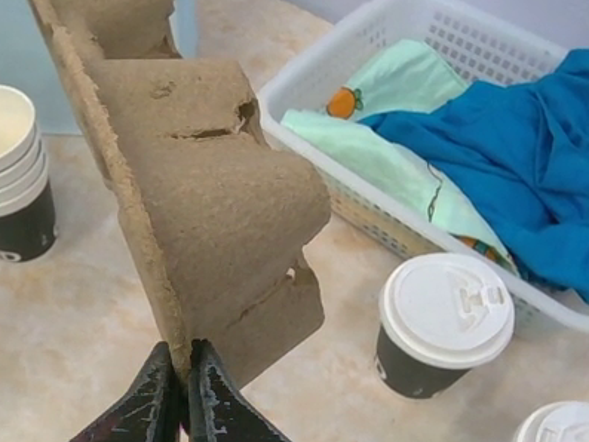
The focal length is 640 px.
Which is the closer of the two, the spot at (588,313) or the long brown pulp tray at (198,186)? Answer: Closer: the long brown pulp tray at (198,186)
Say the depth of the spot at (316,128). I need it in inches. A rough figure will do. Answer: It's roughly 22 inches from the lens.
Identify whichever of the spot at (433,377) and the spot at (17,318) lies farther from the camera. Answer: The spot at (17,318), it's more distant.
How far does the camera sit from the spot at (301,36)? I need it in inches. A rough figure will do. Answer: Maybe 32 inches.
Measure how far the long brown pulp tray at (198,186) and the spot at (433,377) are from each other. I need it in inches. A rough figure will do. Answer: Around 15 inches.
Work out how far the spot at (570,398) is from the camera's viewpoint. I need it in inches. A rough figure will do. Answer: 22 inches from the camera.
